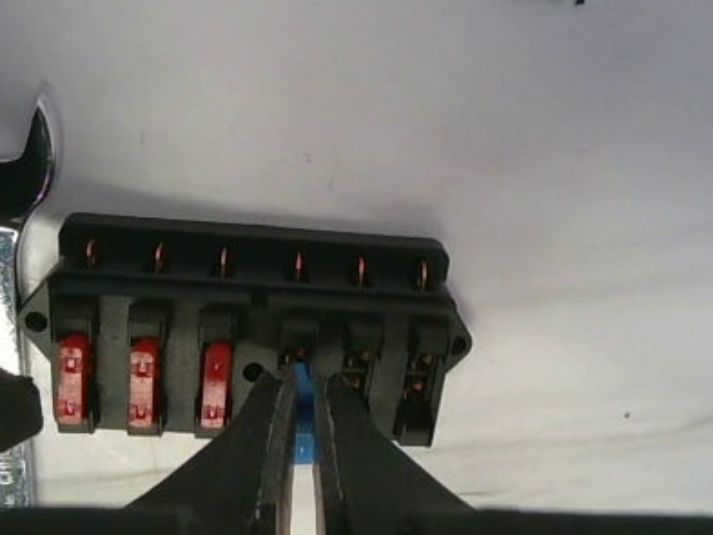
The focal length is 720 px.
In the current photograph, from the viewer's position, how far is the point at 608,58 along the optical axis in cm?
17.6

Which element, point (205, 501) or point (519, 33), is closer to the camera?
point (205, 501)

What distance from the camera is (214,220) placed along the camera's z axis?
17.6cm

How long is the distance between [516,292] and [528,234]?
1.6cm

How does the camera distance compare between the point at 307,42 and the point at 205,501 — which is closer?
the point at 205,501

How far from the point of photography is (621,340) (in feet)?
0.671

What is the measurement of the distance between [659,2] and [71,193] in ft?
0.479

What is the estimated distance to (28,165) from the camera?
0.527 feet

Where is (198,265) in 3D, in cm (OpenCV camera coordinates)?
(-3.7, 0.0, 16.5)

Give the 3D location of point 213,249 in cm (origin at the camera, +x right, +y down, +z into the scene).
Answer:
(-3.4, -0.4, 16.9)

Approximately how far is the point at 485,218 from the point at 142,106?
8.9 cm

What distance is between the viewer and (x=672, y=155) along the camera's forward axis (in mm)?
186

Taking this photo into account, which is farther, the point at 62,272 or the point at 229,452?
the point at 62,272

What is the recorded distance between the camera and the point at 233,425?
0.349ft

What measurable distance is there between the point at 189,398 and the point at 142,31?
8.3 centimetres

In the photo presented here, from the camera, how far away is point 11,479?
0.191 metres

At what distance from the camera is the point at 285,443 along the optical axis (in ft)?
0.337

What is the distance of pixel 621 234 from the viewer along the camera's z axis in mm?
193

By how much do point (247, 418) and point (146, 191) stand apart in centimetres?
8.2

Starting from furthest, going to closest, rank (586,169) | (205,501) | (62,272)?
(586,169) → (62,272) → (205,501)

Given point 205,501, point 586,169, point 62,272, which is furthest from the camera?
point 586,169

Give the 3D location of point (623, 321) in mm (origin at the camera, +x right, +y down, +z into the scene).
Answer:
(74, 15, 203)

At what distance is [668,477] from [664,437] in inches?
0.63
